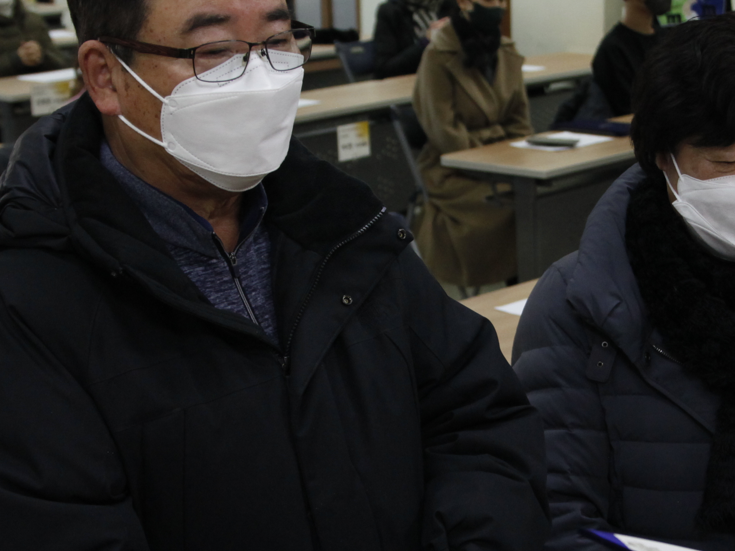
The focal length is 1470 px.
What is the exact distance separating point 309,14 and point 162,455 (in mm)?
10778

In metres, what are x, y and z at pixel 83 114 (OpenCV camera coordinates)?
(-0.28, -0.16, 1.51)

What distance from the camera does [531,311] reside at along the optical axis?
1734mm

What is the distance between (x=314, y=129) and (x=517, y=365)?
17.1ft

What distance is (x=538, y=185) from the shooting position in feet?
18.8

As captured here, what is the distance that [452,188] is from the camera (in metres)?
6.08

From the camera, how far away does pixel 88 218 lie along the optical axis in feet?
4.44

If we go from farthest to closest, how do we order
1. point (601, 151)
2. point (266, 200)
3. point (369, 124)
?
point (369, 124)
point (601, 151)
point (266, 200)

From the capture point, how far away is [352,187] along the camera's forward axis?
1.51 meters

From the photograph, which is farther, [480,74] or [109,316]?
[480,74]

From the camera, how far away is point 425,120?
245 inches

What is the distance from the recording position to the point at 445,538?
1.42 meters

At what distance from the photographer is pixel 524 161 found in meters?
5.73

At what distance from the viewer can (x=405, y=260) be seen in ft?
5.04

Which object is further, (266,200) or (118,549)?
(266,200)

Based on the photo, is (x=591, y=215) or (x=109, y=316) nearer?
(x=109, y=316)

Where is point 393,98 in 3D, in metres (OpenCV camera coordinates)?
(0.13, -0.85, 7.22)

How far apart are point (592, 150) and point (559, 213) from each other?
0.93 ft

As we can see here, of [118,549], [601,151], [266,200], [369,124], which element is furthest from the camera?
[369,124]

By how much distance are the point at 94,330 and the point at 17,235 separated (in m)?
0.11

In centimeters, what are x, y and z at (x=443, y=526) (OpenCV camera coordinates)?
(7, 24, 142)

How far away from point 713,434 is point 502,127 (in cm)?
491

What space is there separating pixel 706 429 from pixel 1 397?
785 mm
